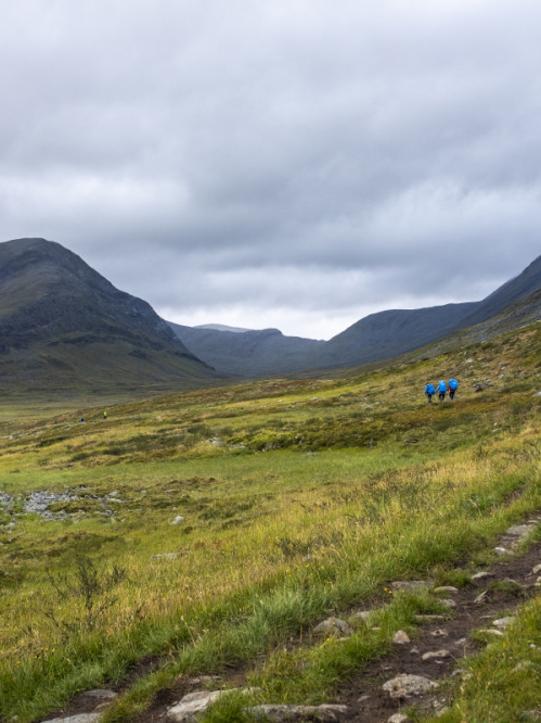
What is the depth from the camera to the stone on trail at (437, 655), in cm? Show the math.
Edges: (421, 657), (450, 653)
Real span across the line of sight ≈ 33.3 cm
Span in the image = √((450 − 421)² + (657 − 653)²) = 29 px
Focal length ≈ 540 px
Depth = focal length × real span ÷ span in the image = 540 × 33.3 ÷ 29 = 620.1 cm
